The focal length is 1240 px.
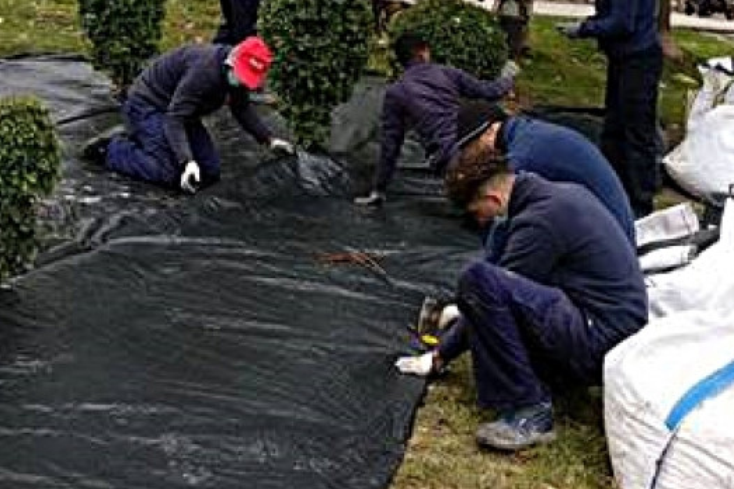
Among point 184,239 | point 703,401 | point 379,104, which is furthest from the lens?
point 379,104

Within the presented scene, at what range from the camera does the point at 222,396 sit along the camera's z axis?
3914mm

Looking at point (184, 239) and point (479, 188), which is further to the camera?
point (184, 239)

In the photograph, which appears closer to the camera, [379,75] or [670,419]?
[670,419]

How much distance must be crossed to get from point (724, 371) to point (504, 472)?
78cm

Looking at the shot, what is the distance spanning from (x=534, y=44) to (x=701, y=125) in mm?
4793

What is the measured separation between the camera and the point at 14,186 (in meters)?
4.40

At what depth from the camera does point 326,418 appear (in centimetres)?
385

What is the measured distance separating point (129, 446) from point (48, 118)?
1.52 metres

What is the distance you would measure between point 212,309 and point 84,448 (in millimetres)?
1154

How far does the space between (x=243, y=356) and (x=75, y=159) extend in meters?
2.54

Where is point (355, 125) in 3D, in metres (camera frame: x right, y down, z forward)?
(-0.07, -0.73, 7.63)

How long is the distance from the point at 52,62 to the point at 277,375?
5.42 m

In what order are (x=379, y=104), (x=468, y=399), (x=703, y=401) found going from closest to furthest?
(x=703, y=401), (x=468, y=399), (x=379, y=104)

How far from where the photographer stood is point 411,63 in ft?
21.0

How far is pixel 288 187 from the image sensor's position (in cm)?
643

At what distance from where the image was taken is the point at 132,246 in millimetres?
5180

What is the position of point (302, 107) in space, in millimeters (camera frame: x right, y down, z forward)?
(-363, -771, 6962)

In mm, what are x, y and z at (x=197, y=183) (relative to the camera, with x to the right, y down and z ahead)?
(-823, -298, 6049)

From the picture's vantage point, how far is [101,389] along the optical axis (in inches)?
153

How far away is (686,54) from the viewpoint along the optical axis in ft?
43.3

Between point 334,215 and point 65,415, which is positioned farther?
point 334,215

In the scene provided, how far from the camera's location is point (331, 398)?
3.98 metres
